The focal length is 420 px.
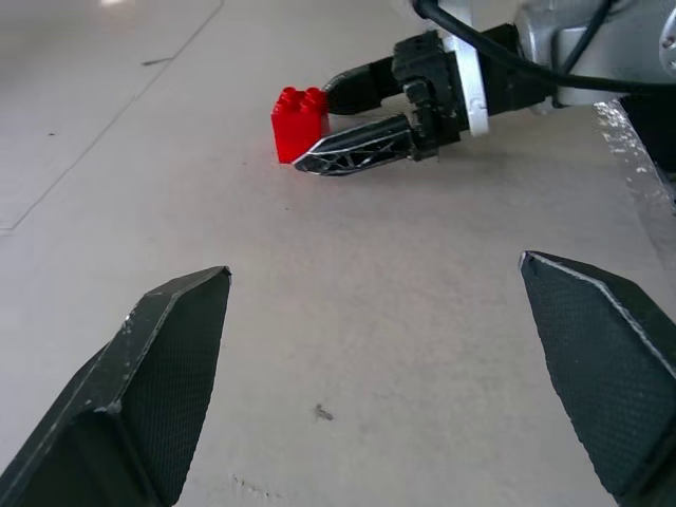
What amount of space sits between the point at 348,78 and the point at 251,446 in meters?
0.23

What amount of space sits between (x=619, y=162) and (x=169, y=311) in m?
0.28

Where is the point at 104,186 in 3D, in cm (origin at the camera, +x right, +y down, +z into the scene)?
(-15.8, -4.6, 27.9)

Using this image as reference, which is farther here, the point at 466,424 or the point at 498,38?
the point at 498,38

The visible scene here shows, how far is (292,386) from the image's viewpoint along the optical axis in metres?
0.18

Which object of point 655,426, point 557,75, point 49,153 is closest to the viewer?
point 655,426

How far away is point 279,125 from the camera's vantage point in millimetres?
261

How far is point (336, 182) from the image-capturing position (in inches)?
10.27

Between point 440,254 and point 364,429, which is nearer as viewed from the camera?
point 364,429

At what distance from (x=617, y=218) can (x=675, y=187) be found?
0.146 ft

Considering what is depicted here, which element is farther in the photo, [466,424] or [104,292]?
[104,292]

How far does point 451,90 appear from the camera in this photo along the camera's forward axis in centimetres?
22.4

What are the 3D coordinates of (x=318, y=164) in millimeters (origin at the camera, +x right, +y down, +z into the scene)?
(-12, -57, 262)

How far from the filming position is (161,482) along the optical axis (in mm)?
67

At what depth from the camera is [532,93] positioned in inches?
8.74

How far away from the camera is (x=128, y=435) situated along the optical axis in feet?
0.20

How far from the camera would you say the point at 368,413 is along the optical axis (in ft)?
0.55

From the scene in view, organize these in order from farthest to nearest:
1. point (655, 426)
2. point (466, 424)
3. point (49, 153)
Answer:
point (49, 153) → point (466, 424) → point (655, 426)

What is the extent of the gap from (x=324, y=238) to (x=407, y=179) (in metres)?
0.07

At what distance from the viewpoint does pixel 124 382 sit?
6.0 centimetres

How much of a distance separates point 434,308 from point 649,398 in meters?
0.14

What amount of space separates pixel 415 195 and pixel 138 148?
208 mm

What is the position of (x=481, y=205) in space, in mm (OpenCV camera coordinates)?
(82, -29, 239)
